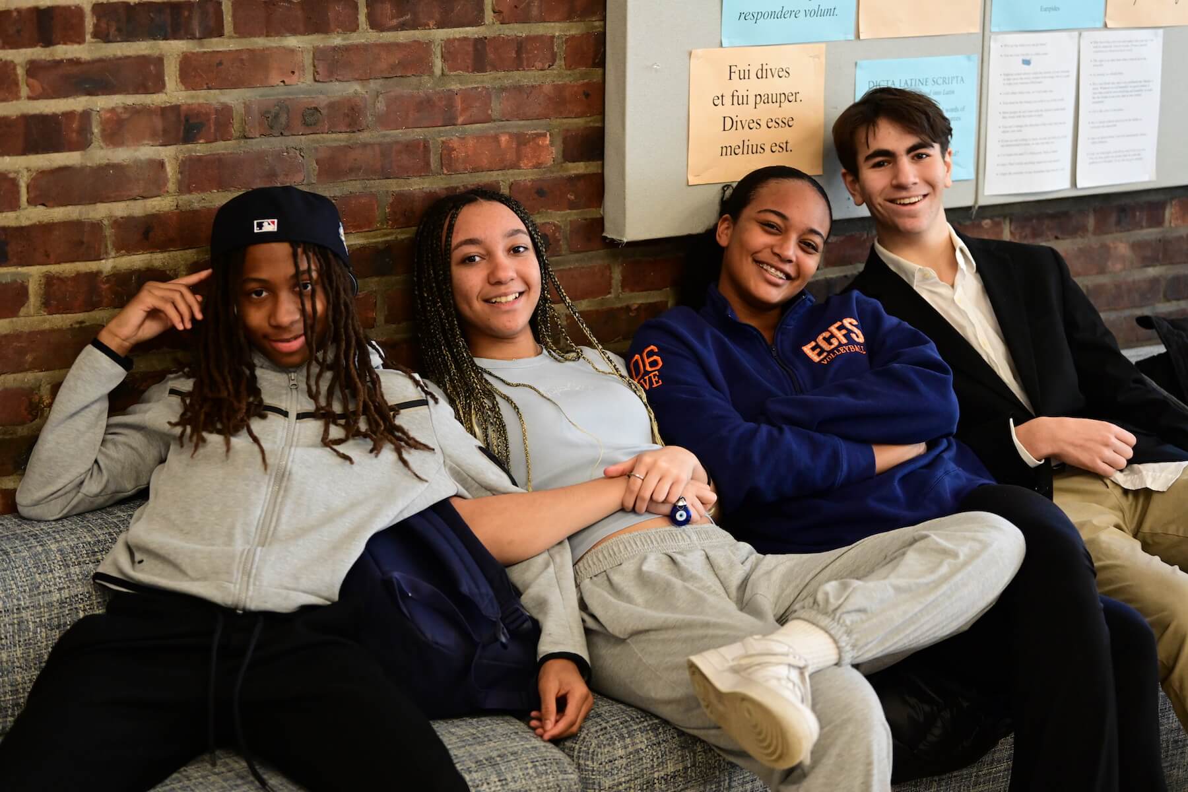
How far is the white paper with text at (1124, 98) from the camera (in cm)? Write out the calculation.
Opposite edges: (1122, 30), (1117, 185)
True size ≈ 39.0 cm
Size in the image = √((1122 − 1117)² + (185 − 30)²) = 155 px
Focal length ≈ 1190 px
Depth = focal length × true size ÷ size in the image = 1190 × 39.0 ÷ 155 = 299.4 cm
